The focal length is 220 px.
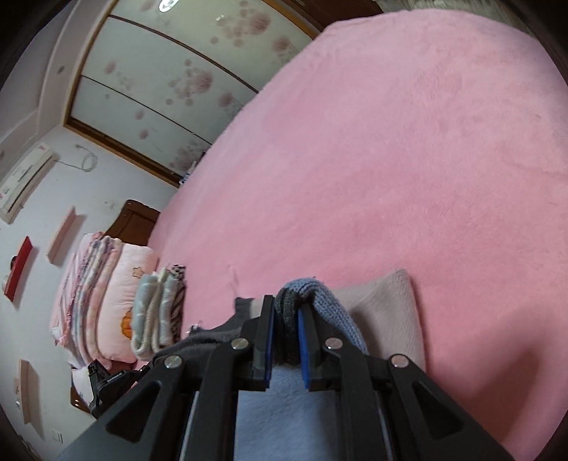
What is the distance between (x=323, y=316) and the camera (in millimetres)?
107

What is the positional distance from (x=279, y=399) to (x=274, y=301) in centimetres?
9.0

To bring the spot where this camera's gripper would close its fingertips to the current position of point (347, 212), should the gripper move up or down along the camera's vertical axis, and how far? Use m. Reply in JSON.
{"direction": "up", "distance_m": 0.064}

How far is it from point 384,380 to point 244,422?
0.489 ft

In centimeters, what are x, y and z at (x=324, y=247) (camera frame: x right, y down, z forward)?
(3.4, 0.2, 18.3)

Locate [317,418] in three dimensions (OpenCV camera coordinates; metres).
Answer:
(0.022, 0.114, 0.107)

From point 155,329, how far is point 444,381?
47.4cm

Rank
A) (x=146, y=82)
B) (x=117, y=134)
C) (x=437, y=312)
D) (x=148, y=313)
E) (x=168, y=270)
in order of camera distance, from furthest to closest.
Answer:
(x=117, y=134), (x=146, y=82), (x=168, y=270), (x=148, y=313), (x=437, y=312)

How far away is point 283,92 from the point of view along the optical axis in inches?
21.91

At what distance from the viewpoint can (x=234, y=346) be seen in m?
0.076

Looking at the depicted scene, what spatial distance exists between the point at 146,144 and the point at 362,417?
2.359 m

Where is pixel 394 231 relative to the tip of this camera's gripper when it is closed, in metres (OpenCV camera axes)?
(0.075, -0.046, 0.007)

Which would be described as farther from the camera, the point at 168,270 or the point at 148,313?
the point at 168,270

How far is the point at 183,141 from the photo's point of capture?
170.5 cm

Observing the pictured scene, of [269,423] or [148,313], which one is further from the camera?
[148,313]

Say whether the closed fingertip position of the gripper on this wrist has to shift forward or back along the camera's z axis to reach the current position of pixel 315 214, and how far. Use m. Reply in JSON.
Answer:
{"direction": "forward", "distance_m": 0.082}

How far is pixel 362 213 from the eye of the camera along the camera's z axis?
16.4 centimetres

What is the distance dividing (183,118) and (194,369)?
2.046 m

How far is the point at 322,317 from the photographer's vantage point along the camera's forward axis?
0.349 ft

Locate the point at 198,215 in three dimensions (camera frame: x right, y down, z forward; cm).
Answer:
(-27.4, -9.5, 64.2)

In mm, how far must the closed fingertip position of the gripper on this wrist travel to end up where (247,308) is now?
101

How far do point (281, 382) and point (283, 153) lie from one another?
323 millimetres

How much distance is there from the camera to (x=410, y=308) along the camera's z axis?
10.4cm

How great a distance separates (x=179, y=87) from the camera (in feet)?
4.154

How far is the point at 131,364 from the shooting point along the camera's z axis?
2.257 ft

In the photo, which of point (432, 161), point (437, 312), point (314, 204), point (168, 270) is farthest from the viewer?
point (168, 270)

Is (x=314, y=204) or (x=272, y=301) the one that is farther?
(x=314, y=204)
